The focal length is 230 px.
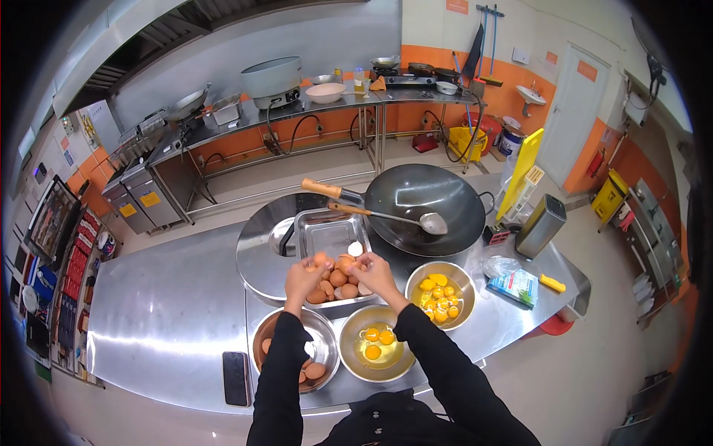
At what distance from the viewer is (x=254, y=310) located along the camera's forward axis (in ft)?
2.051

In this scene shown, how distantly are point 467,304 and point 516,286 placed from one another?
0.733 feet

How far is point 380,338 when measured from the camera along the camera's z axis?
556 mm

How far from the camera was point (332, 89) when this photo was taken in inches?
58.25

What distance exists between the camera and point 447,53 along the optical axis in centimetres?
173.7

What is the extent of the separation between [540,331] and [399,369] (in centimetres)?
88.3

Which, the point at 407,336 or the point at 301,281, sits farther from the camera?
the point at 301,281

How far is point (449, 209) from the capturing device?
2.497 feet

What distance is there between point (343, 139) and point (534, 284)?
2.376 metres

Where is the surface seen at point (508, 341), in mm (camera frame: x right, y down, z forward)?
(453, 329, 516)

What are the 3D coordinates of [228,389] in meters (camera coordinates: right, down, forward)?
(-0.359, 0.445, 0.456)

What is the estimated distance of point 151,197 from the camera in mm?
1452

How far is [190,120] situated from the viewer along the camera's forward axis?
1.417 meters

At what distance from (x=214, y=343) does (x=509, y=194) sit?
43.83 inches

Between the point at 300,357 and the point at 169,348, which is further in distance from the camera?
the point at 169,348

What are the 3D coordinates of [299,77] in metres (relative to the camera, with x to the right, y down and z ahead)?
(-0.419, -1.134, 1.387)

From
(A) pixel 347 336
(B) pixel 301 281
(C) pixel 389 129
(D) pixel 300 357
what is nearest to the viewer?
(D) pixel 300 357

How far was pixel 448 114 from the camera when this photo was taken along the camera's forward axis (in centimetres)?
252.0

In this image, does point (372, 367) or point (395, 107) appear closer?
point (372, 367)

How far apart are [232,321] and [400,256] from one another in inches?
22.36

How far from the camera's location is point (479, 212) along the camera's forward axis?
0.653 m

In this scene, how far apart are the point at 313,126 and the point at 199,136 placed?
1.174m

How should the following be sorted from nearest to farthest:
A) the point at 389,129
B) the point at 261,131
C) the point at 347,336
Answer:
the point at 347,336 → the point at 261,131 → the point at 389,129
